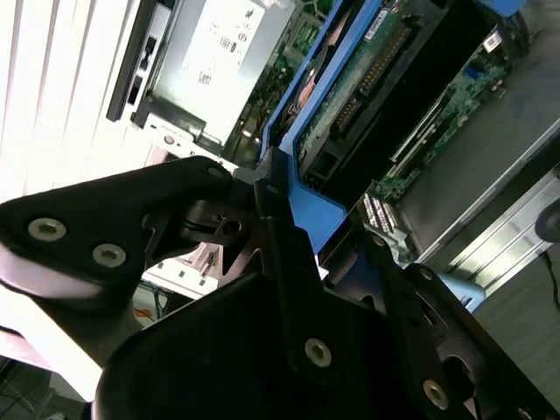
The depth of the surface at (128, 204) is 8.1 cm.
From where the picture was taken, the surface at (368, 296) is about 10.3 cm away.
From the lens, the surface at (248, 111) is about 44.1 cm away.
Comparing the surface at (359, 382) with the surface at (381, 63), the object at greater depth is the surface at (381, 63).
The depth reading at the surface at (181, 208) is 9.8 cm.
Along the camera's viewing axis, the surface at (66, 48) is 43.2 cm out.
